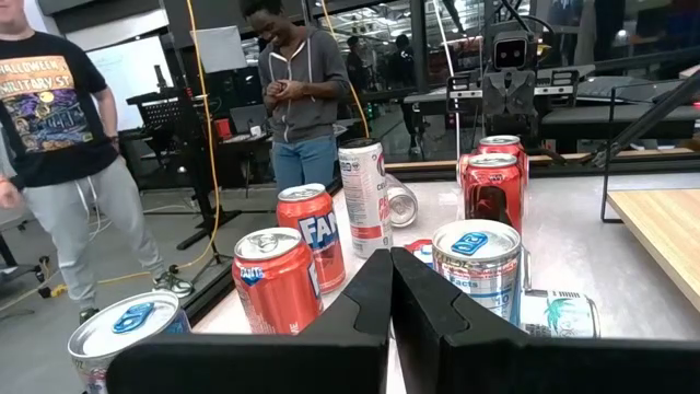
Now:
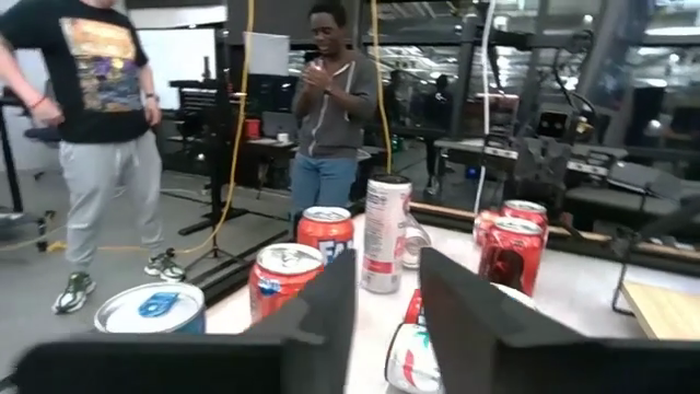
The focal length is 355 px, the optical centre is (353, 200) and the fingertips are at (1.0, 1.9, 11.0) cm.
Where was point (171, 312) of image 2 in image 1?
[148, 322]
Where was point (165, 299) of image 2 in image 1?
[140, 310]
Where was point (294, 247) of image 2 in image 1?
[271, 231]
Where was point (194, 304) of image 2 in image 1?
[171, 309]
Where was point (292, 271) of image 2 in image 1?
[271, 255]
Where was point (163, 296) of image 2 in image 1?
[138, 308]
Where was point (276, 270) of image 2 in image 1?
[255, 258]
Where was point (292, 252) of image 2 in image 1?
[269, 236]
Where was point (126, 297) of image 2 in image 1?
[100, 318]
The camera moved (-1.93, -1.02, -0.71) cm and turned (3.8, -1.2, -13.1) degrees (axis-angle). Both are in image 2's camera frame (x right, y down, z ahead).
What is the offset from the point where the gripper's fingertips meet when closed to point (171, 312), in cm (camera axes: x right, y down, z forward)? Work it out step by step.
Match in image 1: (148, 322)
Lens distortion: small
With the camera's turn undone = (148, 322) rotated by (-3.8, 1.2, 13.1) degrees = (129, 297)
Parallax in x = 129 − 171 = -42 px
Pixels from centre = 129 − 353 = -224 px
Depth = (focal length × move right − pixels from centre × move ahead) ÷ parallax = (355 × (-1.93) − (-224) × (-0.71)) ÷ (-42) = (-685.15 − 159.04) ÷ (-42) = -844.19 ÷ (-42) = 20.1 cm
Right of the camera = (x − centre x) × depth ÷ focal length = (171 − 353) × 20.1 ÷ 355 = -10.3 cm
Down from the camera = (y − centre y) × depth ÷ focal length = (312 − 200) × 20.1 ÷ 355 = 6.3 cm
Offset = (right, down, depth) − fingertips = (-10.3, 6.3, 20.1) − (1.0, 1.9, 11.0) = (-11.3, 4.4, 9.1) cm
Would closing now pinch that exact spot? no
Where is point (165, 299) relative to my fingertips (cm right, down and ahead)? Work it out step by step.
Match in image 1: (140, 310)
Lens distortion: small
With the camera's turn undone = (140, 310) rotated by (-3.8, 1.2, 13.1) degrees = (124, 283)
Parallax in x = 124 − 165 = -41 px
Pixels from centre = 124 − 353 = -229 px
Depth = (focal length × move right − pixels from centre × move ahead) ÷ parallax = (355 × (-1.93) − (-229) × (-0.71)) ÷ (-41) = (-685.15 − 162.59) ÷ (-41) = -847.74 ÷ (-41) = 20.7 cm
Right of the camera = (x − centre x) × depth ÷ focal length = (165 − 353) × 20.7 ÷ 355 = -11.0 cm
Down from the camera = (y − centre y) × depth ÷ focal length = (299 − 200) × 20.7 ÷ 355 = 5.8 cm
Offset = (right, down, depth) − fingertips = (-11.0, 5.8, 20.7) − (1.0, 1.9, 11.0) = (-12.0, 3.9, 9.7) cm
Would closing now pinch that exact spot? no
